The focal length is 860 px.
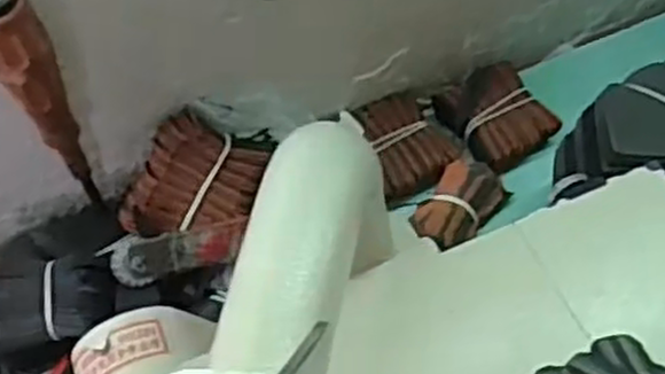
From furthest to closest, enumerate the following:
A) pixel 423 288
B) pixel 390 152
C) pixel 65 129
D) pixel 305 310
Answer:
1. pixel 390 152
2. pixel 65 129
3. pixel 423 288
4. pixel 305 310

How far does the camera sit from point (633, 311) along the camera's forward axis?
1.331 ft

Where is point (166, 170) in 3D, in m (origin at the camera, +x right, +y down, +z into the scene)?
(-0.102, -0.010, 0.544)

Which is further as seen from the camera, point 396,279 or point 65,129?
point 65,129

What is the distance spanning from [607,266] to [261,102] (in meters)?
0.26

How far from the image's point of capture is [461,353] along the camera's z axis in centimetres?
40.0

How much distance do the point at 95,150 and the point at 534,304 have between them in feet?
0.99

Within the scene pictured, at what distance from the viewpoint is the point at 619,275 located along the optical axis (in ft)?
1.36

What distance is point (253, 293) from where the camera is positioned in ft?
0.98

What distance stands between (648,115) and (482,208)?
0.426ft

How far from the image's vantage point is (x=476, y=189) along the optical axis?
581 mm

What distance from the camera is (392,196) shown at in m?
0.60

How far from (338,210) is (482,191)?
0.28 meters

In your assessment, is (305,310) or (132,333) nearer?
(305,310)

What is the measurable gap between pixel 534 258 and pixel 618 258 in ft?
0.14

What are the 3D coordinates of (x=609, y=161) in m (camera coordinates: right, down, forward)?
(0.162, -0.015, 0.495)

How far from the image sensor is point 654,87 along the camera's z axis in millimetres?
530

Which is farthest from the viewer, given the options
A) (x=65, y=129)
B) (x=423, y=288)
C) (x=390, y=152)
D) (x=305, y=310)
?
(x=390, y=152)

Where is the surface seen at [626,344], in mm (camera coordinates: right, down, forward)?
(137, 73, 390)

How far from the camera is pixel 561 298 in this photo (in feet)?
1.35

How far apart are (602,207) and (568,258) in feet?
0.12

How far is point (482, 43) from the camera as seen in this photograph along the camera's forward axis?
0.63 m

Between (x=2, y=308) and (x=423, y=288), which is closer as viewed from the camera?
(x=423, y=288)
